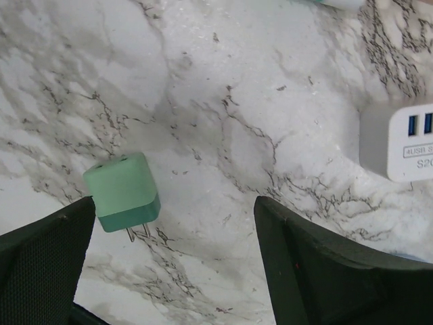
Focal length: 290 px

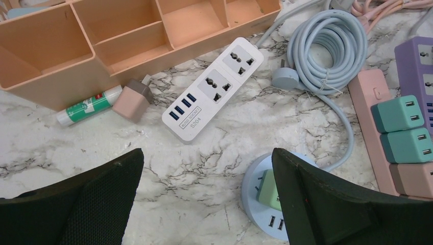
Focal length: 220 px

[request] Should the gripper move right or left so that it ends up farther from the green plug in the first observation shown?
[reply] Right
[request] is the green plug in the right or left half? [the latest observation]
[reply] Right
